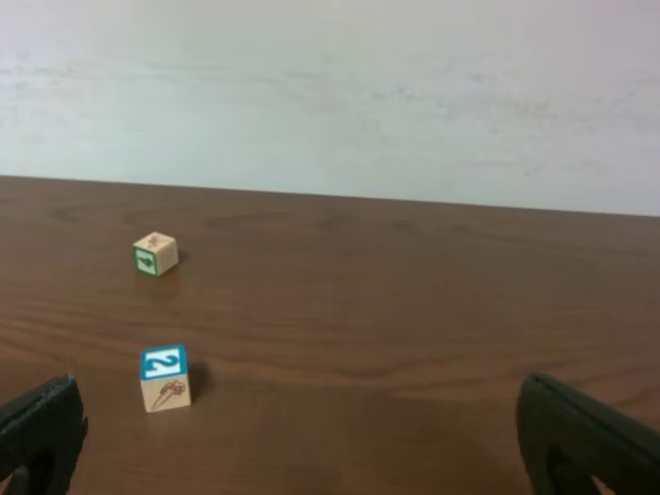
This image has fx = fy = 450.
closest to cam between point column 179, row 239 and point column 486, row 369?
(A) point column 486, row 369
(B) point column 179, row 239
A
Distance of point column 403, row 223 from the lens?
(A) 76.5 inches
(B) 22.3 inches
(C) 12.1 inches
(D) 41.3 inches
B
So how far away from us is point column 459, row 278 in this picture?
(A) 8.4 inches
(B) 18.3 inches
B
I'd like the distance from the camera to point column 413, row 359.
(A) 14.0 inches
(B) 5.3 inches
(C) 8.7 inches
A
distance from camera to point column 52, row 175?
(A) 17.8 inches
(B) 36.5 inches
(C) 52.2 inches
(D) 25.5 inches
D
